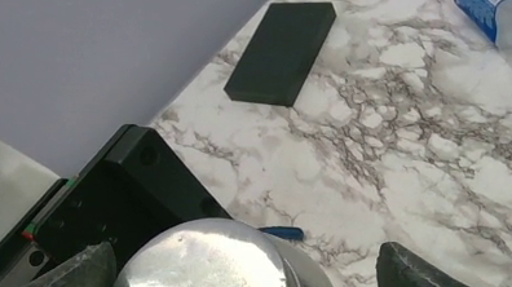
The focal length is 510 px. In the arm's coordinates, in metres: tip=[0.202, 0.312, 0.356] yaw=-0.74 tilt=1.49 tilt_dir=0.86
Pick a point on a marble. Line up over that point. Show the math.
Marble: at (413, 141)
Spot straight below the gripper: (246, 256)
Error right in the image ≈ 0.039 m
Error up in the image ≈ 0.288 m
Image right, in the arm's axes = (cos(yaw), sin(yaw)) = (cos(-0.74), sin(-0.74)) = (0.738, -0.674)
Image up, in the arm's axes = (-sin(yaw), cos(yaw)) = (0.674, 0.738)
Move = error right × image right + error up × image up = 0.039 × (0.738, -0.674) + 0.288 × (0.674, 0.738) = (0.223, 0.186) m
Goal = tip + move = (0.202, 0.312) + (0.223, 0.186) = (0.425, 0.498) m
Distance to move = √(0.223² + 0.186²) = 0.290 m
Lined up to begin with (within 0.02 m)? 0.290 ≥ 0.02, so no
